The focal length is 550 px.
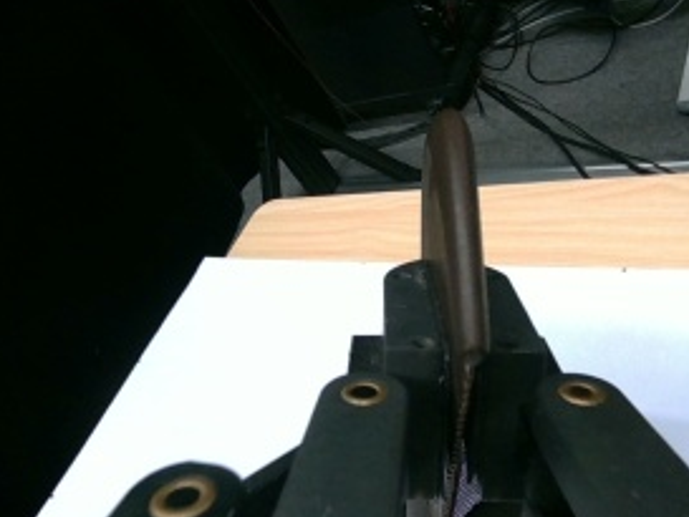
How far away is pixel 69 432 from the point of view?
1191 mm

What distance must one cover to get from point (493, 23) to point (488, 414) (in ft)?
6.246

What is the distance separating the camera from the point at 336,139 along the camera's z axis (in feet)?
4.957

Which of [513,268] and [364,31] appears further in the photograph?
[364,31]

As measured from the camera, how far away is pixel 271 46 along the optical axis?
142.4 centimetres

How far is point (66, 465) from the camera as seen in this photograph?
3.879ft

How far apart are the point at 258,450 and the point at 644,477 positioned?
0.356 meters

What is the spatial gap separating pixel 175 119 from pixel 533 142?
918mm

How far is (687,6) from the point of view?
1.403 meters

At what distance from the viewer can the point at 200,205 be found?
1511 millimetres

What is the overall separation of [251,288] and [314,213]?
0.108 m

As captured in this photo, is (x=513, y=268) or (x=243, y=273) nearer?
(x=513, y=268)

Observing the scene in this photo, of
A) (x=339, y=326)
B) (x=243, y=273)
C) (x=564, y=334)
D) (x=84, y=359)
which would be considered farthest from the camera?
(x=84, y=359)

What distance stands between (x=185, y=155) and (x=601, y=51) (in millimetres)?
1157

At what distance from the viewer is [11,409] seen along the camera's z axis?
1.100m

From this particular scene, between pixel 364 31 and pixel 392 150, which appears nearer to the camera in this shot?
pixel 364 31

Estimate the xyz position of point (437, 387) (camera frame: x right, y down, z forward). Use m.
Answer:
(0.013, 0.018, 0.076)

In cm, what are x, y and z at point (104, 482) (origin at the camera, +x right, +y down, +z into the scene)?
(-18.5, 17.5, 43.7)

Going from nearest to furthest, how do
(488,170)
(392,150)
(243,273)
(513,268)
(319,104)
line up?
1. (513,268)
2. (243,273)
3. (488,170)
4. (319,104)
5. (392,150)

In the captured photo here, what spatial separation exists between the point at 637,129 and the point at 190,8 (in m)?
1.054

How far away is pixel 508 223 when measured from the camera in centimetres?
42.0

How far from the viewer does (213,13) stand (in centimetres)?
131.2

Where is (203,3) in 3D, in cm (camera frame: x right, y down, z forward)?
(-31.7, -57.8, 129.2)
